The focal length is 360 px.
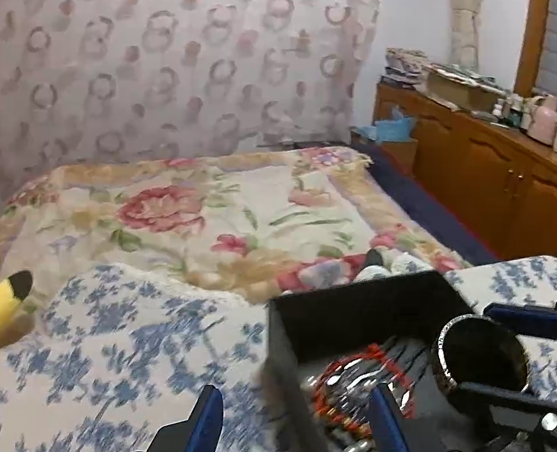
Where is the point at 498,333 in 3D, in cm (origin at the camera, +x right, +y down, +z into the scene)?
(12.4, 5.5, 16.7)

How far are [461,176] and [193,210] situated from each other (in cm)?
126.9

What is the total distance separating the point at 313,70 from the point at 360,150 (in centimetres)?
77.2

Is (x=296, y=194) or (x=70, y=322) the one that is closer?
(x=70, y=322)

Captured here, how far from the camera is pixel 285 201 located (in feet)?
3.484

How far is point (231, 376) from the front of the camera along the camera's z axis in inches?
8.65

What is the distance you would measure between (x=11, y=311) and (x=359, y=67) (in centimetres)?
209.7

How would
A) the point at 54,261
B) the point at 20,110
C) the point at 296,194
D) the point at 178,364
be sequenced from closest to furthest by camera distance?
the point at 178,364, the point at 54,261, the point at 296,194, the point at 20,110

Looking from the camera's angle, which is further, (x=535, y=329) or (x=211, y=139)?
(x=211, y=139)

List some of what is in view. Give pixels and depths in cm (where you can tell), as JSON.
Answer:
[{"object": "silver bangle", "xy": [478, 366]}, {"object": "black open box", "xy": [356, 308], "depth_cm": 22.6}, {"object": "flowered bedspread", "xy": [204, 221], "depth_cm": 94.0}, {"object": "wooden sideboard", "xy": [519, 180], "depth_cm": 124.7}, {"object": "red bead bracelet", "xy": [356, 372]}]

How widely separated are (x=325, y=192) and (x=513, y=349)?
969 mm

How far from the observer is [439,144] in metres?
1.682

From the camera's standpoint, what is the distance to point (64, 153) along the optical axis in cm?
170.6

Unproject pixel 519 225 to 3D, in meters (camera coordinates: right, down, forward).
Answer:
(1.006, -0.052, 1.268)

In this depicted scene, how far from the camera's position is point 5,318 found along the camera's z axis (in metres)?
0.429

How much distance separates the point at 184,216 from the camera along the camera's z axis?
95.9 cm

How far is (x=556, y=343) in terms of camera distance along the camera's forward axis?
9.78 inches

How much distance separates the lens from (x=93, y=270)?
0.632 metres
